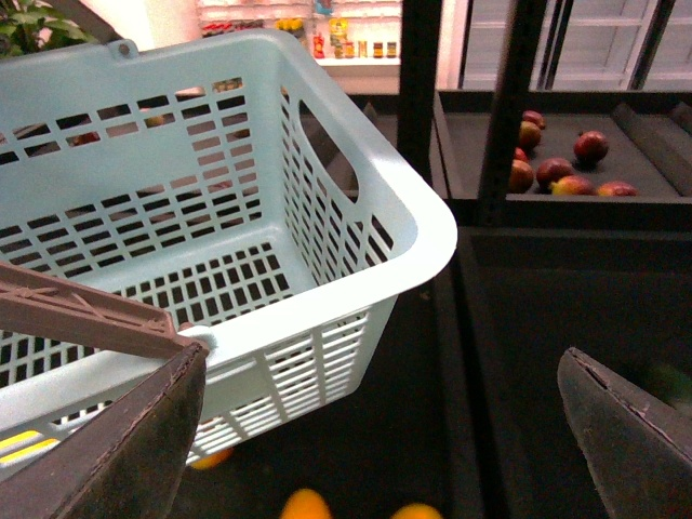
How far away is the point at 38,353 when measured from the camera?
36.6 centimetres

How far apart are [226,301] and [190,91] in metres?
0.185

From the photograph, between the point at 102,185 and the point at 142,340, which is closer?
the point at 142,340

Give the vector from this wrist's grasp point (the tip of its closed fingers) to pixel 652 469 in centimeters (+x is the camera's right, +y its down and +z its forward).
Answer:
(4.5, 1.3, -2.7)

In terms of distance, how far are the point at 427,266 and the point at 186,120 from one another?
0.275m

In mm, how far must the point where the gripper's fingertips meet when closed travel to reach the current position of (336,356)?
154

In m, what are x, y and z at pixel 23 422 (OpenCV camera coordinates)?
(-0.104, 0.051, 0.137)

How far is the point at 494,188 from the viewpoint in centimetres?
70.7

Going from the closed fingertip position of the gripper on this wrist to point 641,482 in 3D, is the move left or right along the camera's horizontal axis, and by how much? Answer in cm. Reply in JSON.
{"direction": "right", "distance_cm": 4.5}

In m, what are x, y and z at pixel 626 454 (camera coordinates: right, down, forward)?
(0.052, 0.035, 0.079)

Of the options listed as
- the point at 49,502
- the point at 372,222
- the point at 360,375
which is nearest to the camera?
the point at 49,502

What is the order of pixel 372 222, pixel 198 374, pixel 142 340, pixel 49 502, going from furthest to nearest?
pixel 372 222
pixel 142 340
pixel 198 374
pixel 49 502

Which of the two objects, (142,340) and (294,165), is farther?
(294,165)

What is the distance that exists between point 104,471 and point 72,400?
9.5 cm

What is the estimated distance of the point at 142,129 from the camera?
0.351 m

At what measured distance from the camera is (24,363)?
0.360 meters

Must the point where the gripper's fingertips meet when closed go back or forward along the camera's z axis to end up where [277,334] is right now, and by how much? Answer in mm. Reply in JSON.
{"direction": "forward", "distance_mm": 55}

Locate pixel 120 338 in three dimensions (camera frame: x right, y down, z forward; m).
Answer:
(-0.070, 0.023, 0.133)

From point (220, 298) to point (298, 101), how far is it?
19.1 cm

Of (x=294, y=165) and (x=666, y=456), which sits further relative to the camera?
(x=294, y=165)

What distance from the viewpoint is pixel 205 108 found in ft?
1.201

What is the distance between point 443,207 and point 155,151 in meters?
0.274

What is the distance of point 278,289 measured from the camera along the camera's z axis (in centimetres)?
39.9

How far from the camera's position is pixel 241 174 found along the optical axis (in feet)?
1.326

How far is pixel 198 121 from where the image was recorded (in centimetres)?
36.1

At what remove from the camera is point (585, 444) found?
0.090 metres
